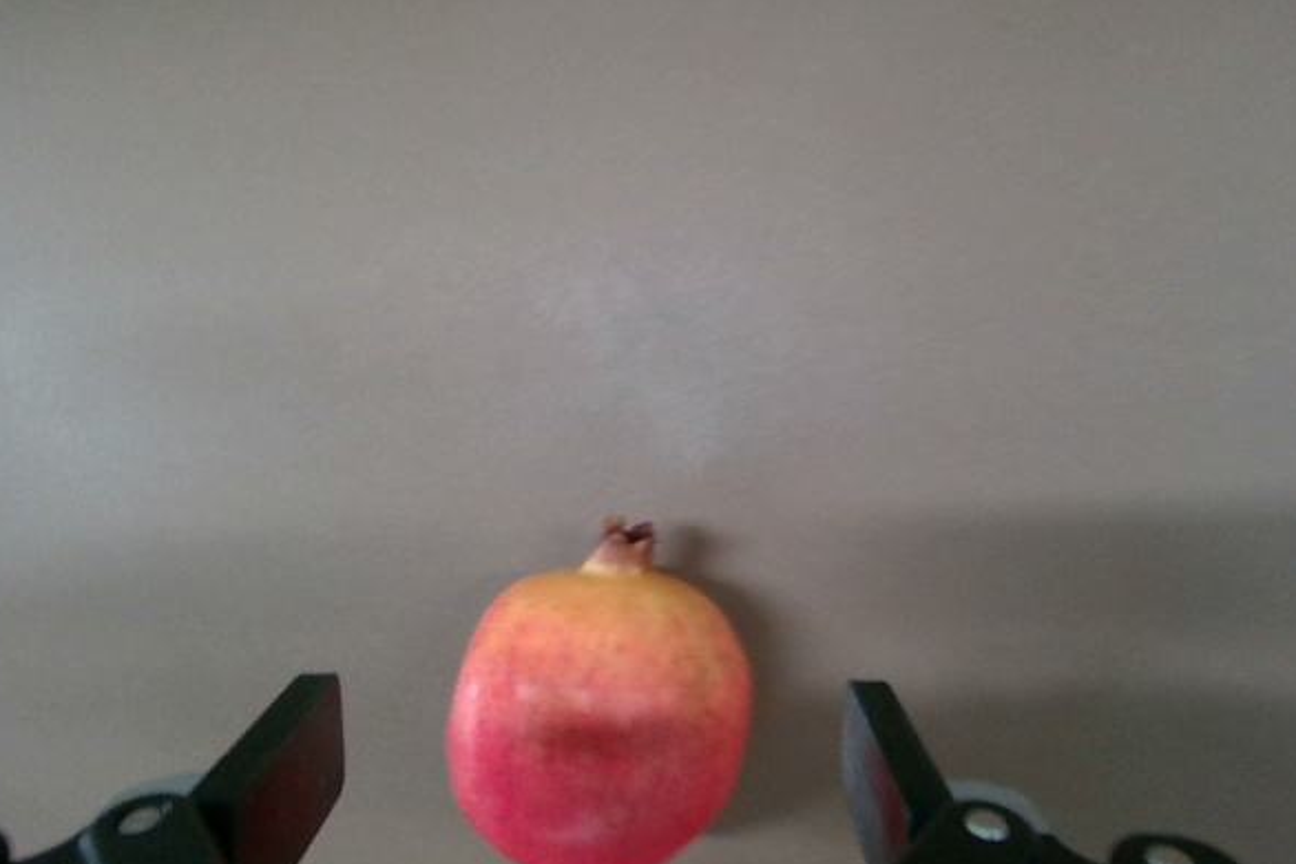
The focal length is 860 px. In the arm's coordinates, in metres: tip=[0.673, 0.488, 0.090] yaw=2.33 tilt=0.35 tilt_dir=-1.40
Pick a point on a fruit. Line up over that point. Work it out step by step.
Fruit: at (600, 723)
Spot straight below the gripper: (648, 661)
Offset right in the image ≈ -0.009 m
Offset up in the image ≈ -0.012 m
Image right, in the arm's axes = (cos(yaw), sin(yaw)) = (cos(2.33), sin(2.33)) = (-0.688, 0.725)
Image up, in the arm's axes = (-sin(yaw), cos(yaw)) = (-0.725, -0.688)
Move = offset right * image right + offset up * image up = -0.009 * (-0.688, 0.725) + (-0.012) * (-0.725, -0.688) = (0.015, 0.002) m
Target = tip + move = (0.673, 0.488) + (0.015, 0.002) = (0.688, 0.490) m
Length of the move = sqrt(0.015^2 + 0.002^2) = 0.015 m
Lined up before moving (within 0.02 m)? 0.015 < 0.02, so yes
